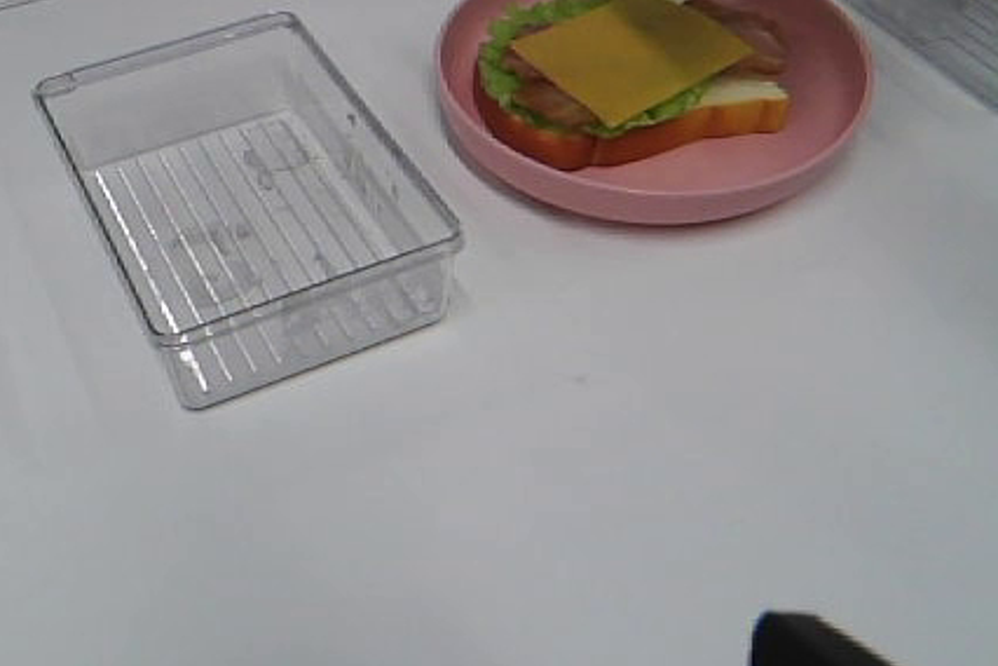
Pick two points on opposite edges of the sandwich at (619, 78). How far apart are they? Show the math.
Physical size ≈ 15.0 cm
Opposite edges: (473, 88), (782, 67)
Size in pixels = √((782 - 473)² + (88 - 67)²) = 310 px
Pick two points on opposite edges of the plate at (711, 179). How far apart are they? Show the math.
Physical size ≈ 20.3 cm
Opposite edges: (439, 84), (870, 84)
Size in pixels = 870 - 439 = 431 px
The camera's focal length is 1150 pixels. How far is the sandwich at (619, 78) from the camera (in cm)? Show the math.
Depth = focal length · physical size / size in pixels = 1150 · 15.0 / 310 = 55.6 cm
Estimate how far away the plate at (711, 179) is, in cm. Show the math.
Depth = focal length · physical size / size in pixels = 1150 · 20.3 / 431 = 54.2 cm
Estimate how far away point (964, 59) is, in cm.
59.0
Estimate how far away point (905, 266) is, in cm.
51.1
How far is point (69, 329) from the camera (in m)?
0.505
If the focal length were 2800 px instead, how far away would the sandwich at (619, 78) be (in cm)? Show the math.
Depth = focal length · physical size / size in pixels = 2800 · 15.0 / 310 = 135.5 cm
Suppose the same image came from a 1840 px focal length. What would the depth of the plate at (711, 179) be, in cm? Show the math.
Depth = focal length · physical size / size in pixels = 1840 · 20.3 / 431 = 86.7 cm
